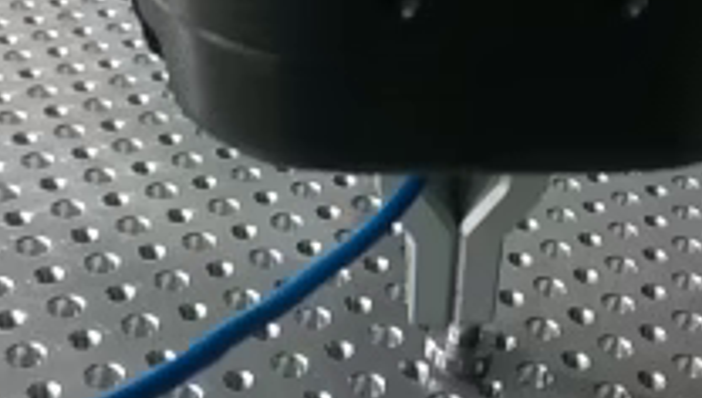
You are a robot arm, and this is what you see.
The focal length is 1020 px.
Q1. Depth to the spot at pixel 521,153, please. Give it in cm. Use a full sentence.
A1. Looking through the camera, the spot at pixel 521,153 is about 8.8 centimeters away.

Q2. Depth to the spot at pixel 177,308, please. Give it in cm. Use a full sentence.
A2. Looking through the camera, the spot at pixel 177,308 is about 26.8 centimeters away.

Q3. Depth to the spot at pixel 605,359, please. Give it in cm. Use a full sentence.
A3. Looking through the camera, the spot at pixel 605,359 is about 26.9 centimeters away.

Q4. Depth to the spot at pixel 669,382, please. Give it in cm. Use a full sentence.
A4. Looking through the camera, the spot at pixel 669,382 is about 26.4 centimeters away.

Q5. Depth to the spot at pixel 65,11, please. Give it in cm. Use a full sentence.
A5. Looking through the camera, the spot at pixel 65,11 is about 41.3 centimeters away.

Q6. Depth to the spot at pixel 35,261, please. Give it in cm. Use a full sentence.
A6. Looking through the camera, the spot at pixel 35,261 is about 27.7 centimeters away.

